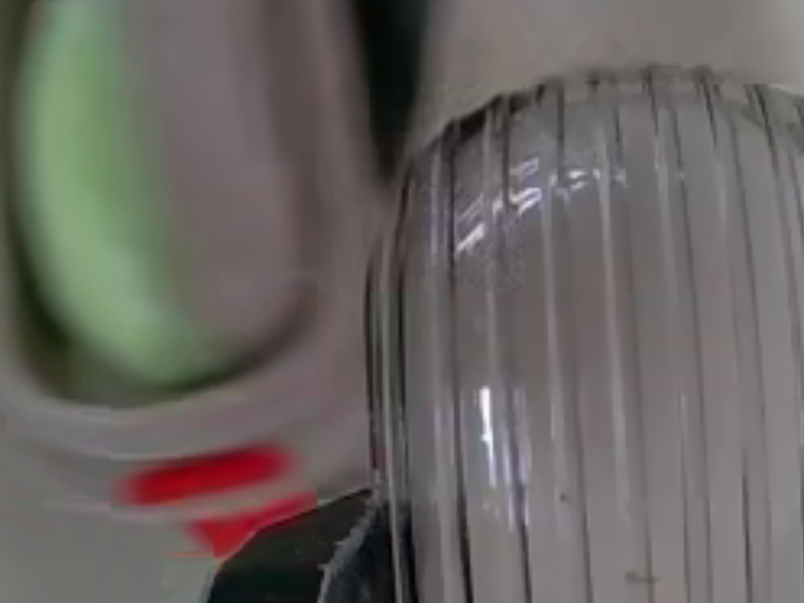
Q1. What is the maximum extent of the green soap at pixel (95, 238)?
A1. 0.047m

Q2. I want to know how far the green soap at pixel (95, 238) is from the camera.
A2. 0.143m

